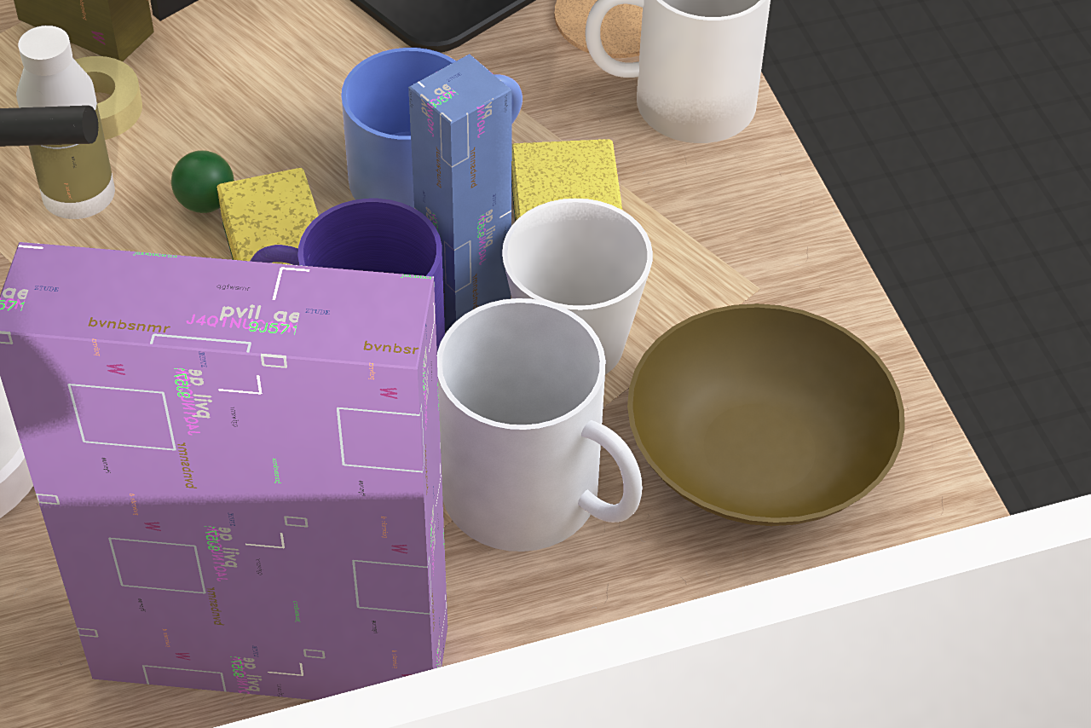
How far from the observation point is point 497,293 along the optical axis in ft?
4.060

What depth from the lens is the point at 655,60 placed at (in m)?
1.321

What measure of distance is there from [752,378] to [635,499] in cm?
15.7

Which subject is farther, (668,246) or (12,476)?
(668,246)

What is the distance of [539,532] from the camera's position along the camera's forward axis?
3.725ft

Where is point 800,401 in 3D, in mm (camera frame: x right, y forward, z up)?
(152, 1213, -23)

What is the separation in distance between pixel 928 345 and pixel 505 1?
105.7 cm

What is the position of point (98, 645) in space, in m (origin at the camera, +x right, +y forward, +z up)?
(-0.233, 1.063, -0.147)

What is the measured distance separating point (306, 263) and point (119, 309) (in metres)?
0.300

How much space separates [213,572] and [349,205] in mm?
270

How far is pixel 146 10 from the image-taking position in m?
1.396

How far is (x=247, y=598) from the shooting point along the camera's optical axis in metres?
1.013

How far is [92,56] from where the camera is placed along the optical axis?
4.502 feet

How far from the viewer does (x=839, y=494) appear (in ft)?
3.794

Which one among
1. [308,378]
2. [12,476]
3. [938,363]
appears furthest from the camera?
[938,363]

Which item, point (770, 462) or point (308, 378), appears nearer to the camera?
point (308, 378)

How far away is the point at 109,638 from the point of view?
3.465 feet
